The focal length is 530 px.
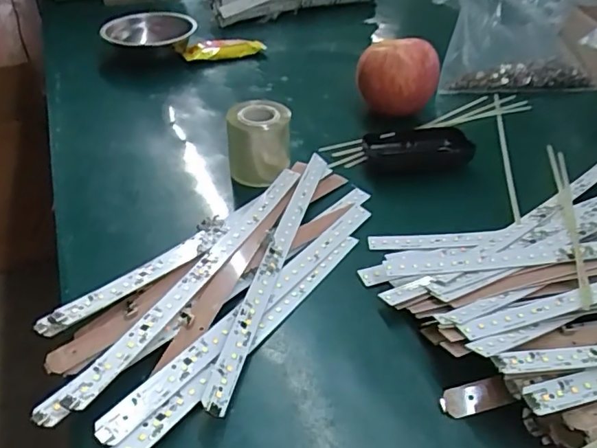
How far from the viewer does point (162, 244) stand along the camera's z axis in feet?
1.440

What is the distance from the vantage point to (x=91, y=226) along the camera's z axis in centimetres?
45.4

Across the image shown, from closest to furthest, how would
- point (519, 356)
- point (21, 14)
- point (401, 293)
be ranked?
1. point (519, 356)
2. point (401, 293)
3. point (21, 14)

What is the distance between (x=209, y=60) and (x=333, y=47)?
33.0 centimetres

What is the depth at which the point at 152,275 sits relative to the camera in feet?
1.309

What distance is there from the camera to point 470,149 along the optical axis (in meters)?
0.551

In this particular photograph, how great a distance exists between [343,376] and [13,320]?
1096 mm

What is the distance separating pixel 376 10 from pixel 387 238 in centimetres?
65.4

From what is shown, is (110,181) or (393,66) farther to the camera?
(393,66)

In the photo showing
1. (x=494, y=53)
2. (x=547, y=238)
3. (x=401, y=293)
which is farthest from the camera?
(x=494, y=53)

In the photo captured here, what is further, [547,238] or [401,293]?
[547,238]

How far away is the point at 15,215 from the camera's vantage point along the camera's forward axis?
122.4 centimetres

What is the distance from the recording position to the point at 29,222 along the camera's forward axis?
4.009 ft

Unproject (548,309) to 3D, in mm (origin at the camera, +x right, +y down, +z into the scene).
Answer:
(166, 57, 355)

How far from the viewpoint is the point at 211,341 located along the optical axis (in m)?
0.362

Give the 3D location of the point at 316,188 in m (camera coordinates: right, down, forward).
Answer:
(0.017, -0.034, 0.512)

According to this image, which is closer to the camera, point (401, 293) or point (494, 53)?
point (401, 293)

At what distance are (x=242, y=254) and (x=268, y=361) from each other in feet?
0.307

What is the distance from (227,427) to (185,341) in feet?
0.210

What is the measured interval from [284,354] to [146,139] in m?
0.315

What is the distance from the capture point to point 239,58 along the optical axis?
76.1cm

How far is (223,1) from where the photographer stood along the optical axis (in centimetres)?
84.3

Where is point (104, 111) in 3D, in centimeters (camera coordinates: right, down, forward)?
(-22.9, -13.3, 63.0)
